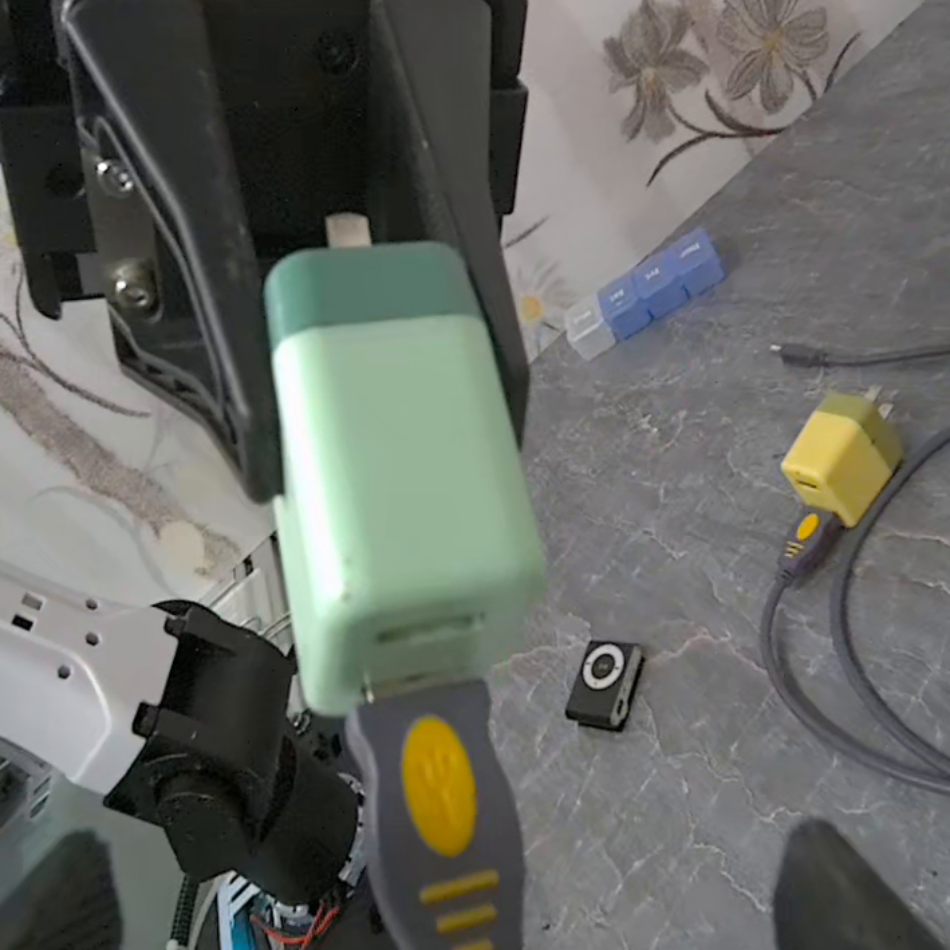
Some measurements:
Could you estimate how far the grey plug is from the camera? Use cm.
From where the picture was taken, the grey plug is about 10.3 centimeters away.
Set the gripper width for the yellow charger at x=840, y=460: how wide is it? Use cm.
The width across the yellow charger at x=840, y=460 works out to 4.5 centimeters.
To grasp the green charger at x=398, y=487, what opening width is needed? Use cm.
The span of the green charger at x=398, y=487 from edge to edge is 2.8 centimeters.
